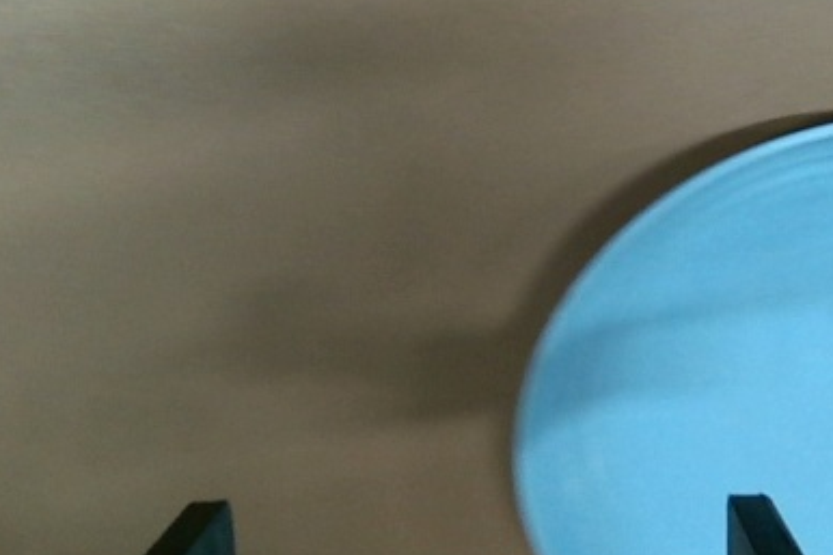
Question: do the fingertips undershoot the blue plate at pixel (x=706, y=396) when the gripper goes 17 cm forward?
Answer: no

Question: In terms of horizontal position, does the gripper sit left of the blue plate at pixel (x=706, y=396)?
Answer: yes

